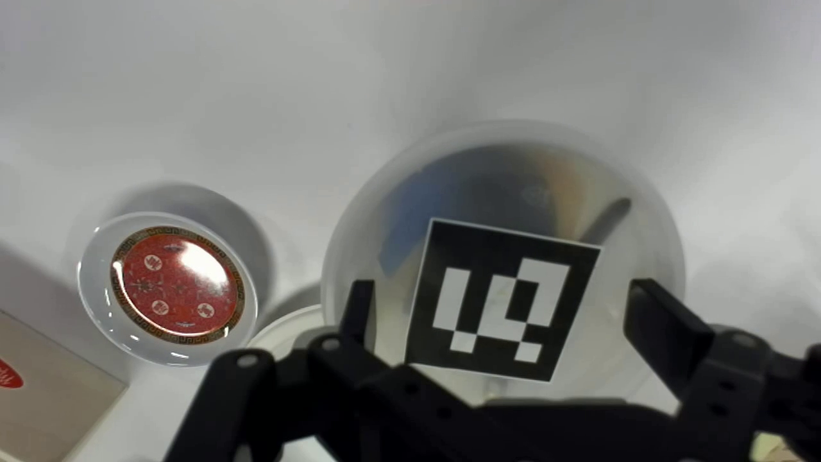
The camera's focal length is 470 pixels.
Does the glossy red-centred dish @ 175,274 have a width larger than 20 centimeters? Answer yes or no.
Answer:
No.
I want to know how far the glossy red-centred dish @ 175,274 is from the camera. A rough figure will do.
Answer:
Estimated at 9 inches.
